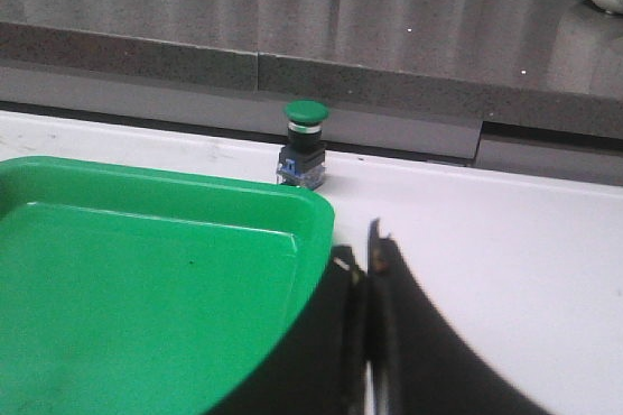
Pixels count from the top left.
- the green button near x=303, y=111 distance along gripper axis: 34.0 centimeters
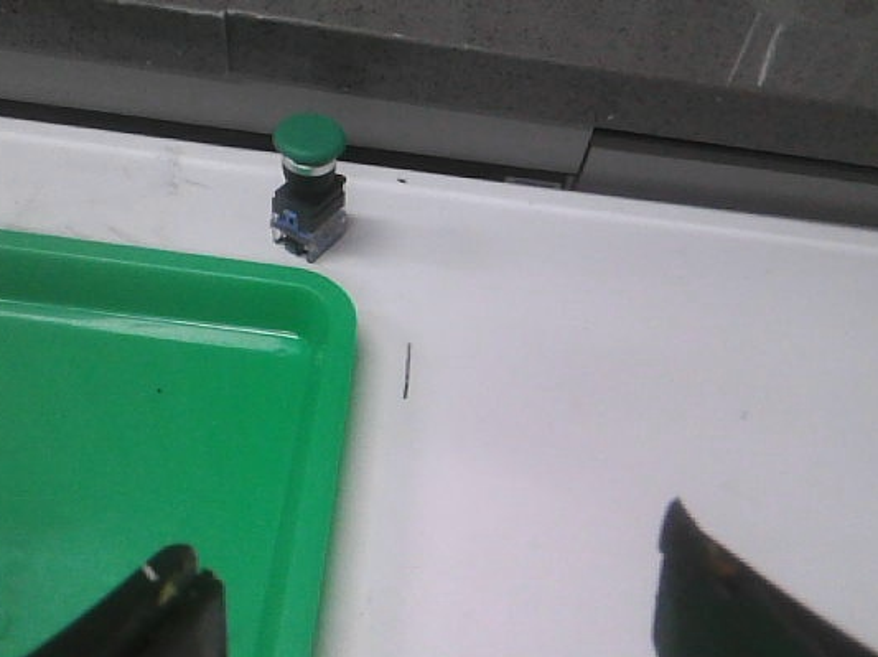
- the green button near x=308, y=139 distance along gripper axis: 34.6 centimeters
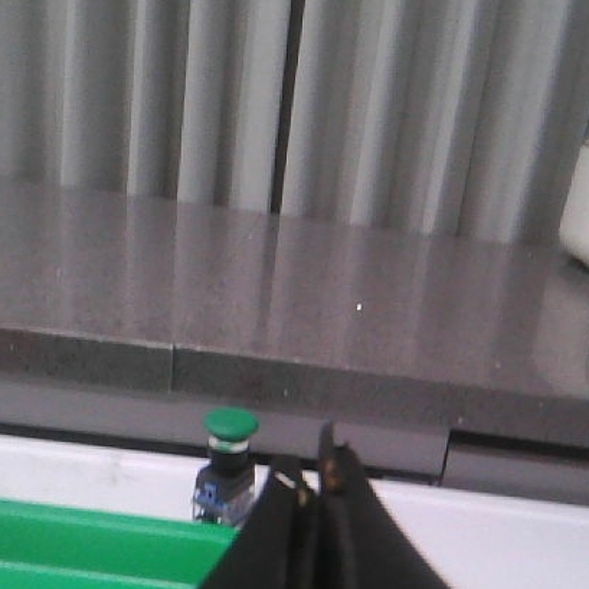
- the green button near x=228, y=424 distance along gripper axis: 32.6 centimeters
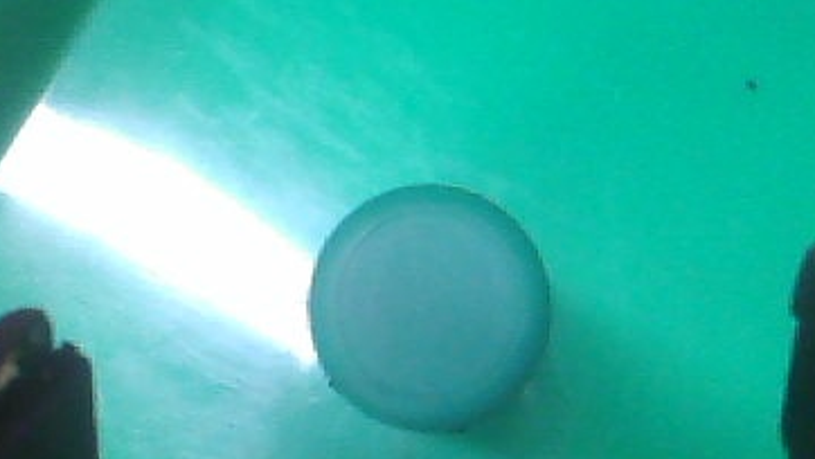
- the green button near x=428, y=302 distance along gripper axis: 5.2 centimeters
